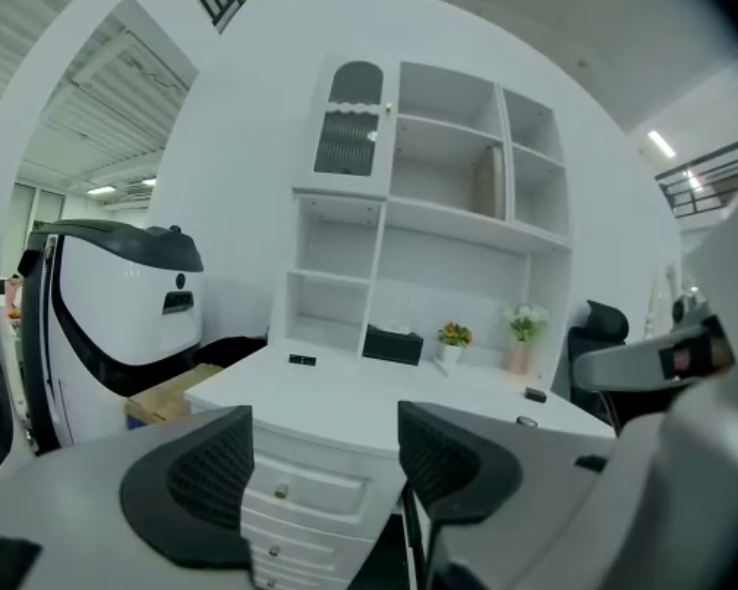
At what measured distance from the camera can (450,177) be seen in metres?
0.873

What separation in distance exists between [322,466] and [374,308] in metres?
0.638

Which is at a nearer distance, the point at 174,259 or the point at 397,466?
the point at 397,466

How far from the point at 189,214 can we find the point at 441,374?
132.5 cm

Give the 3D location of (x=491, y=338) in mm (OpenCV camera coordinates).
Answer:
(528, 182, 901)

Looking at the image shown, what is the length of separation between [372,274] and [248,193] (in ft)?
2.359

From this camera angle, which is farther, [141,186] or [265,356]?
[141,186]

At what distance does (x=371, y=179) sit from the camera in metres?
0.618

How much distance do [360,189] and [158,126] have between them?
280.9 cm

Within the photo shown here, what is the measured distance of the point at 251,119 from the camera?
84.6cm

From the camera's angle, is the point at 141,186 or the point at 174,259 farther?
the point at 141,186

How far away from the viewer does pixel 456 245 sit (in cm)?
89.0

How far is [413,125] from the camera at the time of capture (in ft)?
2.169

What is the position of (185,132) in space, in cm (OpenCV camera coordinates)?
(-101.6, -98.2, 83.4)

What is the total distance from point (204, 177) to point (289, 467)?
126.2 centimetres

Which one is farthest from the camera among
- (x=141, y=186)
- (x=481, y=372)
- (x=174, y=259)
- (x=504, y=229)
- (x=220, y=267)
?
(x=141, y=186)

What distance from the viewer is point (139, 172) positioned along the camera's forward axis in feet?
6.552

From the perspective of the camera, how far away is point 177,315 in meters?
0.558

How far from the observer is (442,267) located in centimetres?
88.8

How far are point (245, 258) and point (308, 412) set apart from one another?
2.578 ft

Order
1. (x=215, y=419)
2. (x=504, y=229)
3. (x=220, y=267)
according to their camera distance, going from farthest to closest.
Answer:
(x=220, y=267)
(x=504, y=229)
(x=215, y=419)

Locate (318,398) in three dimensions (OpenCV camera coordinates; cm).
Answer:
(-9.2, 20.1, 38.7)

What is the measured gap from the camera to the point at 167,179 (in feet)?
2.747
